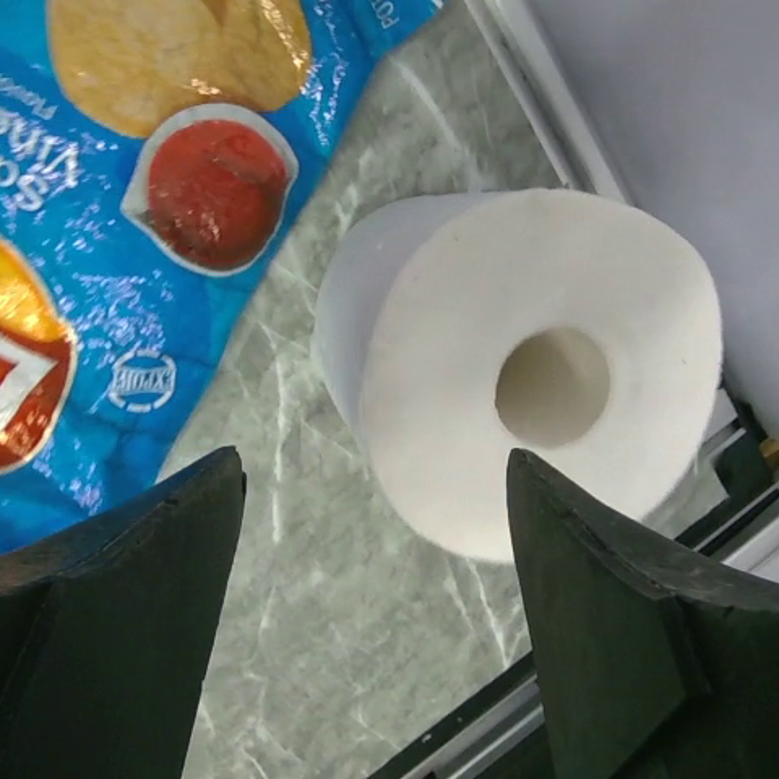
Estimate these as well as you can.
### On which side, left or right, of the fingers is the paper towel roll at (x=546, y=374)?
Right

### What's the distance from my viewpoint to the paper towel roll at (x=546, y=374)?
7.4 inches

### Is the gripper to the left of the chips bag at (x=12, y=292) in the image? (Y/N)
N

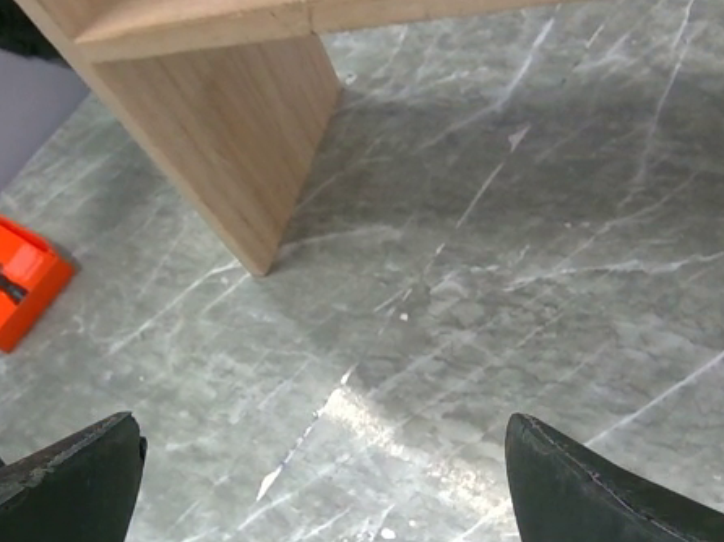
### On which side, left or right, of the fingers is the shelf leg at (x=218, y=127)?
Left

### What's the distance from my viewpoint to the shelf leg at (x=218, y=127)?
16.5 inches

